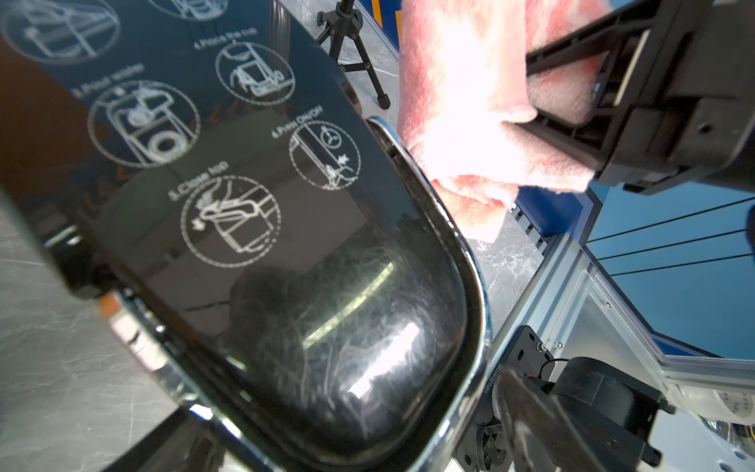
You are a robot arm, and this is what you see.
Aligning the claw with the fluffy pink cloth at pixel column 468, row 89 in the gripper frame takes 5cm to the right and 9cm up.
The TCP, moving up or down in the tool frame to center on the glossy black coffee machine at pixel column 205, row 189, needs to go 7cm up.
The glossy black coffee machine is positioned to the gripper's left.
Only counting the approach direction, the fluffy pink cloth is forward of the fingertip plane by 9cm.
